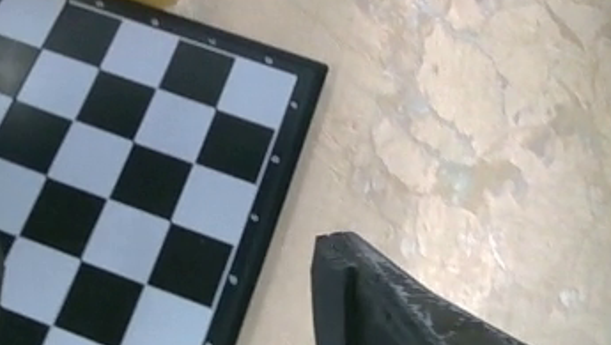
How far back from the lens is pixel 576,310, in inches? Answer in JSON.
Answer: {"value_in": 15.4}
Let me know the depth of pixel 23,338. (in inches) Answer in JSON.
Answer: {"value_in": 12.7}
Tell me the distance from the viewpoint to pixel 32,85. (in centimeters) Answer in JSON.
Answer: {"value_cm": 36.6}
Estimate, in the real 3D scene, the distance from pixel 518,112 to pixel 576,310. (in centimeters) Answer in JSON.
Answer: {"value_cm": 10.6}
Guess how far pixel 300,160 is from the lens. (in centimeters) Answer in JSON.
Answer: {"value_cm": 39.5}
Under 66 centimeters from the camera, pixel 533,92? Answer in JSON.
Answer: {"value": true}
